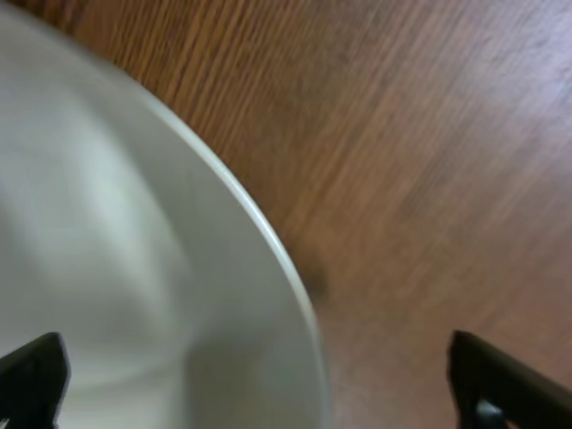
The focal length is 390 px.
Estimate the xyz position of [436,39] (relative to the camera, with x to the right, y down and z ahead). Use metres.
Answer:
(0.040, -0.047, 0.107)

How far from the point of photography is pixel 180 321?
137 millimetres

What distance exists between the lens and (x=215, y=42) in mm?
105

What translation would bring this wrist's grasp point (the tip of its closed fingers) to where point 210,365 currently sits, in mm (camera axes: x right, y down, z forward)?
(-19, 22, 49)

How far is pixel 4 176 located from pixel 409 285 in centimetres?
13.9

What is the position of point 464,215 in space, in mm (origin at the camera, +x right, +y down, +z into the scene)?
(55, 0, 126)

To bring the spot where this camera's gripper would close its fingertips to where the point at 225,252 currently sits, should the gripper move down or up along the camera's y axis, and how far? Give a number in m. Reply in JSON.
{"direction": "up", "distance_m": 0.022}

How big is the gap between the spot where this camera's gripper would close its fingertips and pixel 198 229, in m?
0.046

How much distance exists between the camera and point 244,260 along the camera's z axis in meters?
0.128

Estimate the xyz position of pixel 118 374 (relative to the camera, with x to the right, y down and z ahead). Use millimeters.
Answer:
(-66, 63, 145)

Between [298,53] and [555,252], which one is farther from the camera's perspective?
[555,252]

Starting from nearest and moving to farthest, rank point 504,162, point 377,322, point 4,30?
point 4,30
point 504,162
point 377,322

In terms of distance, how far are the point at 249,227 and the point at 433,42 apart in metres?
0.074

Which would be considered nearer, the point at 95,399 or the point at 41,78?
the point at 41,78

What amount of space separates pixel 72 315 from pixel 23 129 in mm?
68

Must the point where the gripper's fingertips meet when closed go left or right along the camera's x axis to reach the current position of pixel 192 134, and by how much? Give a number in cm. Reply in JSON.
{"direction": "left", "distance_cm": 1.9}

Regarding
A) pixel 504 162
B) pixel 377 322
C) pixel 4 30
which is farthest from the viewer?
pixel 377 322

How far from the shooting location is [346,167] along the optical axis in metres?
0.119

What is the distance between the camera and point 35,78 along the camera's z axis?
10.4 cm

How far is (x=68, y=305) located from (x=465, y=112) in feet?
0.478

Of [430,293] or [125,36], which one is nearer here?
[125,36]

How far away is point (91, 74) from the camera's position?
0.344 ft

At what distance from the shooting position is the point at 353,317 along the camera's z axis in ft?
0.459

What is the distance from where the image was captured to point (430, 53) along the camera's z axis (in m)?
0.108

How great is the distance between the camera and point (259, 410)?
149mm
